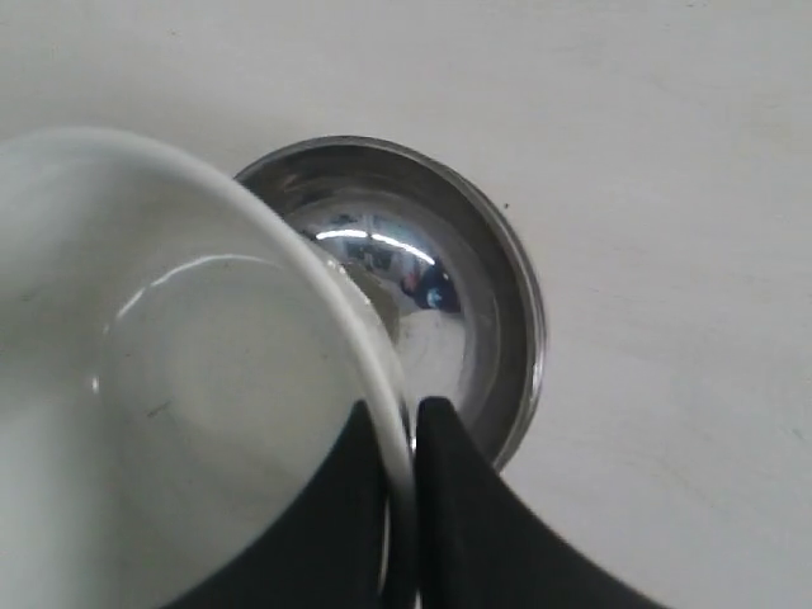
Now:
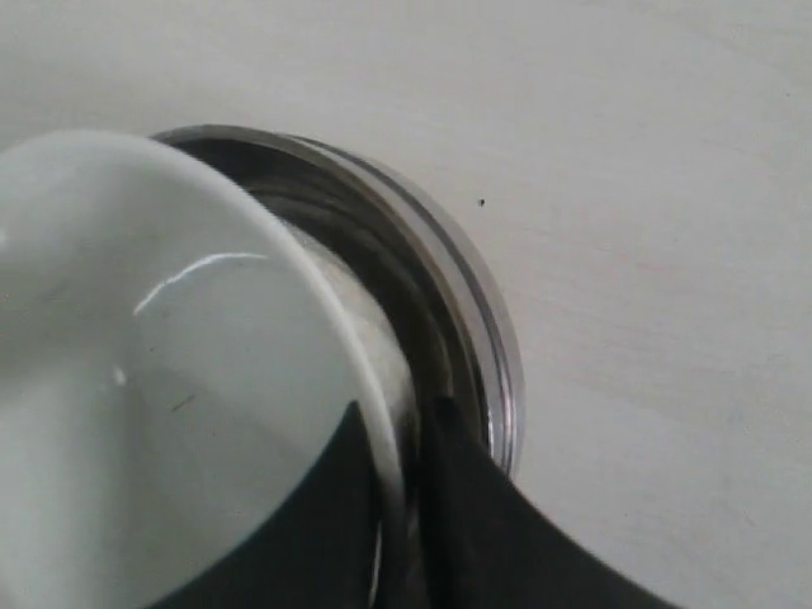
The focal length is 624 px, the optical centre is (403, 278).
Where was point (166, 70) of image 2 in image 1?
[265, 106]
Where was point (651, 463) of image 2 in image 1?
[646, 401]
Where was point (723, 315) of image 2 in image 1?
[697, 287]
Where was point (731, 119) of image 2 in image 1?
[699, 147]
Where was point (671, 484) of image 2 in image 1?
[661, 415]
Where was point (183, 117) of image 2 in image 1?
[277, 142]
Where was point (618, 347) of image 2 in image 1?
[620, 313]
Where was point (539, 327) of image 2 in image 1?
[560, 300]
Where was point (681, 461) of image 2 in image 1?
[668, 397]
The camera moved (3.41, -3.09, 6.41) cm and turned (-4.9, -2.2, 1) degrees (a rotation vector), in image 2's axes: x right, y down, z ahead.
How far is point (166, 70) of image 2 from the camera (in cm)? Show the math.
In image 1: (265, 106)
Lens distortion: small
With the camera's turn undone = (265, 106) rotated by (4.9, 2.2, -1) degrees = (283, 51)
Shift in x = 283 − 166 = 117 px
Pixels from centre = 283 − 403 = -120 px
Depth = (focal length × move right − pixels from centre × move ahead) ÷ shift = (624 × 3.41 − (-120) × 6.41) ÷ 117 = (2127.84 − (-769.2)) ÷ 117 = 2897.04 ÷ 117 = 24.8 cm
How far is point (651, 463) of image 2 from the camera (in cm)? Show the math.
In image 1: (646, 401)
Lens distortion: small
With the camera's turn undone = (646, 401) rotated by (4.9, 2.2, -1) degrees = (672, 343)
Shift in y = 343 − 463 = -120 px
Pixels from centre = 343 − 278 = 65 px
Depth = (focal length × move down − pixels from centre × move ahead) ÷ shift = (624 × (-3.09) − 65 × 6.41) ÷ (-120) = (-1928.16 − 416.65) ÷ (-120) = -2344.81 ÷ (-120) = 19.5 cm
